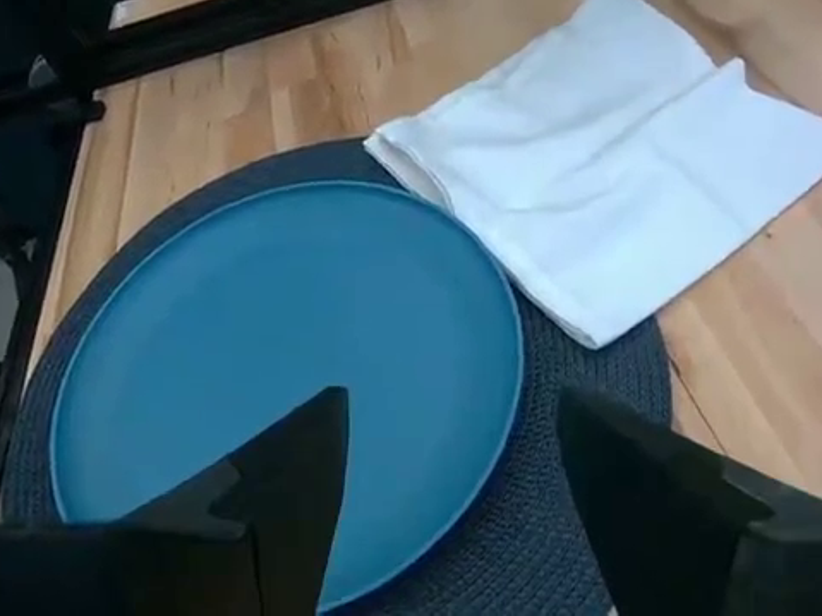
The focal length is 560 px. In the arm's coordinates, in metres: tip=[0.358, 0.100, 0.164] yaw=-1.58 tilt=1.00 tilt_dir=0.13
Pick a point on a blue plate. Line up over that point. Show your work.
Blue plate: at (325, 287)
Going straight down, the gripper lands at: (509, 573)
Gap right in the picture: about -0.095 m
Gap up in the picture: about 0.169 m
Picture right, in the arm's axes = (cos(yaw), sin(yaw)) = (cos(-1.58), sin(-1.58)) = (-0.009, -1.000)
Picture up, in the arm's axes = (-sin(yaw), cos(yaw)) = (1.000, -0.009)
Move = gap right * picture right + gap up * picture up = -0.095 * (-0.009, -1.000) + 0.169 * (1.000, -0.009) = (0.170, 0.093) m
Target = tip + move = (0.358, 0.100) + (0.170, 0.093) = (0.528, 0.193) m
Distance to move = sqrt(0.170^2 + 0.093^2) = 0.194 m
Lined up already (within 0.02 m)? 0.194 >= 0.02, so no
